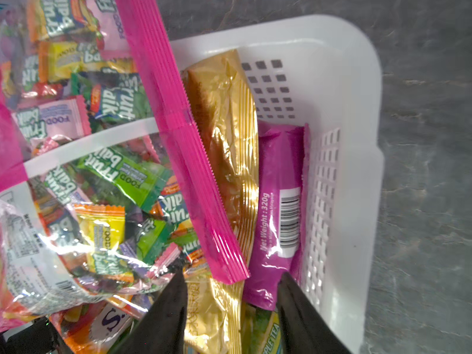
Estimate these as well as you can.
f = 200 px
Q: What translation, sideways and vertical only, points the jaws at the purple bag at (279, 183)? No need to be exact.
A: 3 cm right and 2 cm up
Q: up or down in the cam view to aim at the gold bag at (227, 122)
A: up
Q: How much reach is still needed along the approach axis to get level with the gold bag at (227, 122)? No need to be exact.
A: 6 cm
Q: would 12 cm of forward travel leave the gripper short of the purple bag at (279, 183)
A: no
